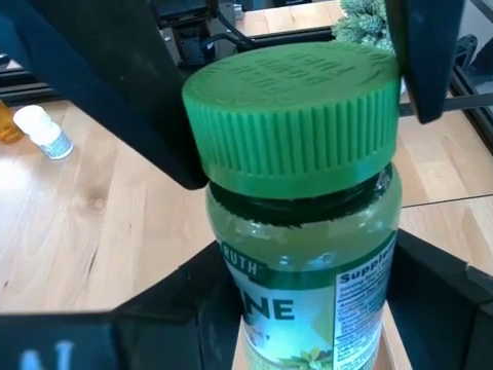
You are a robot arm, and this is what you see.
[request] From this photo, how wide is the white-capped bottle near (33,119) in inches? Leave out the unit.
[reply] 1.3
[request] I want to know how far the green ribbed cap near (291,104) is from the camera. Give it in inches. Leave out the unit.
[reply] 2.1
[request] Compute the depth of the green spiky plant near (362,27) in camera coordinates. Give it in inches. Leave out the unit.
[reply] 15.2
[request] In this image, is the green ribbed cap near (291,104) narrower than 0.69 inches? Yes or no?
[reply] no
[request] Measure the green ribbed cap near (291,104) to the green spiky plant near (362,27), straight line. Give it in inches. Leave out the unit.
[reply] 15.1
